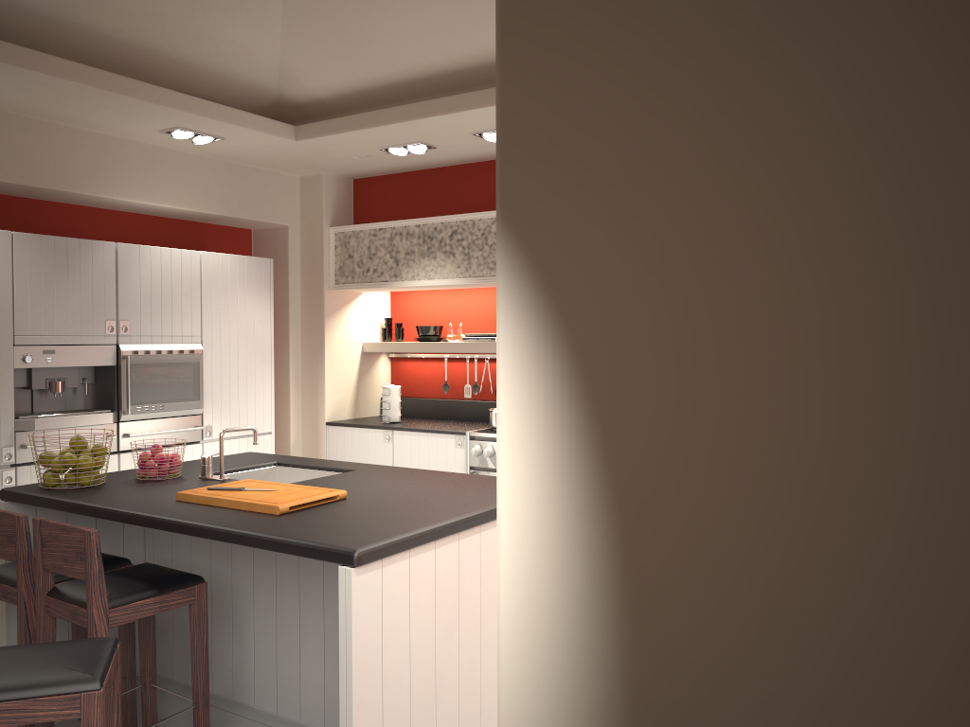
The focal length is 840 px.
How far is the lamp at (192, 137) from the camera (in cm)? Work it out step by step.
Opposite edges: (163, 131), (221, 140)
Physical size: about 38.3 cm
Apparent size = sqrt((221 - 163)^2 + (140 - 131)^2) = 59 px
Depth = focal length * physical size / apparent size = 840 * 38.3 / 59 = 545.3 cm
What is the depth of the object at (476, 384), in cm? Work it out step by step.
Opposite edges: (476, 356), (476, 395)
Physical size: about 31.5 cm
Apparent size = 395 - 356 = 39 px
Depth = focal length * physical size / apparent size = 840 * 31.5 / 39 = 678.5 cm
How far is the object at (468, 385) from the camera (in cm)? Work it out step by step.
Opposite edges: (468, 355), (468, 399)
Physical size: about 36.6 cm
Apparent size = 399 - 355 = 44 px
Depth = focal length * physical size / apparent size = 840 * 36.6 / 44 = 698.7 cm
